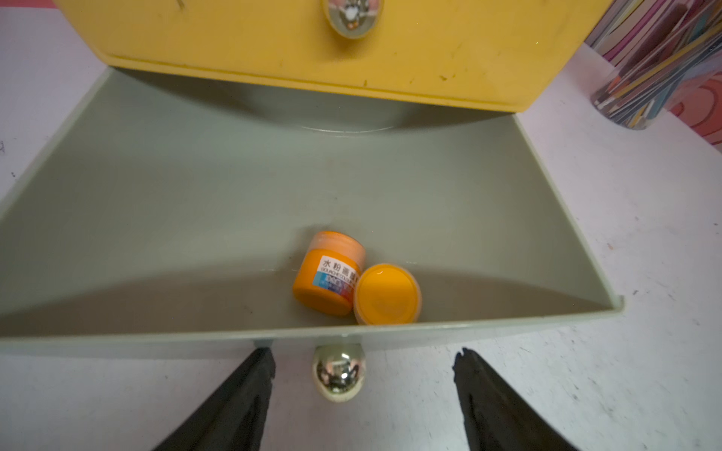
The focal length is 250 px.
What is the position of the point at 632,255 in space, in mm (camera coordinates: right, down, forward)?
(253, 29, 236)

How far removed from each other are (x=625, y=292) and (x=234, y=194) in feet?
1.035

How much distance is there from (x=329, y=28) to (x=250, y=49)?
0.112 ft

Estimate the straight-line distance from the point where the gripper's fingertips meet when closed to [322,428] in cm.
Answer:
7.2

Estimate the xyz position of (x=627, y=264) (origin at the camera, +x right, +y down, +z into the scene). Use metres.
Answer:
(0.242, 0.036, 0.230)

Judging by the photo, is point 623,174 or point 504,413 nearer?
point 504,413

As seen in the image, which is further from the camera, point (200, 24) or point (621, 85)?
point (621, 85)

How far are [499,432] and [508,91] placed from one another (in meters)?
0.139

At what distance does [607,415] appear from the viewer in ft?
0.537

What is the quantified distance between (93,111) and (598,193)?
40.1 cm

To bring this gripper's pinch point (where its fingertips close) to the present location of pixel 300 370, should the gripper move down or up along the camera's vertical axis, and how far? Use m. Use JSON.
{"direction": "down", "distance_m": 0.031}

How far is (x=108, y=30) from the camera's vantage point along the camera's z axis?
0.099 m

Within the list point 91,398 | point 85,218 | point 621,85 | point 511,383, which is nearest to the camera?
point 85,218

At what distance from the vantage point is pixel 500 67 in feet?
0.397

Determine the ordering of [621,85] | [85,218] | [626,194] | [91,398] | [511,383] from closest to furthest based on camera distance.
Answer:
[85,218], [91,398], [511,383], [626,194], [621,85]

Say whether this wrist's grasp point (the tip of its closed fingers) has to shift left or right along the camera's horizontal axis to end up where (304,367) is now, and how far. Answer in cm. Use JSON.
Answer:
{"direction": "left", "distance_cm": 3.5}

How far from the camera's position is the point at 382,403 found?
0.483 feet

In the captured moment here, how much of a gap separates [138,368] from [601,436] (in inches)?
10.88

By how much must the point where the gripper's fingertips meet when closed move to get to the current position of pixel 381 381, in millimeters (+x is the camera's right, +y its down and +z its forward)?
(11, 40, 57)

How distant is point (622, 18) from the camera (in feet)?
1.610

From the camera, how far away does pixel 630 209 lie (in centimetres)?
26.8

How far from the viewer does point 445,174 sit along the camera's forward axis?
17.0 centimetres

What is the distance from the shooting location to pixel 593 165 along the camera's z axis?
11.68 inches

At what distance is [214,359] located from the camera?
5.65 inches

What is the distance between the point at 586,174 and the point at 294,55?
0.336m

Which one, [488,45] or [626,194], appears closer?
[488,45]

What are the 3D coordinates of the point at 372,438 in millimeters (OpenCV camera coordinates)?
(5, 111, 139)
